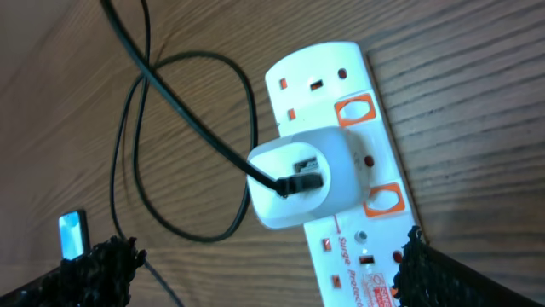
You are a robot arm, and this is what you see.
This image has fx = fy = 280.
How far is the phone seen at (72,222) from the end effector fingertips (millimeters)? About 427 millimeters straight-line.
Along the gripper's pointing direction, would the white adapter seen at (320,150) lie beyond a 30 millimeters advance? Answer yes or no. Yes.
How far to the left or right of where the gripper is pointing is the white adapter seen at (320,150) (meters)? My estimate is 0.025 meters to the right.
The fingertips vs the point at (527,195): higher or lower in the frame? In the frame, the fingertips appear lower than the point at (527,195).
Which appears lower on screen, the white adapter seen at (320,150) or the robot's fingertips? In the camera image, the robot's fingertips appear lower than the white adapter seen at (320,150).
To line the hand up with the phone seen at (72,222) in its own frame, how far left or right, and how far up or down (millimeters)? Go 291 millimeters to the left and 189 millimeters down.
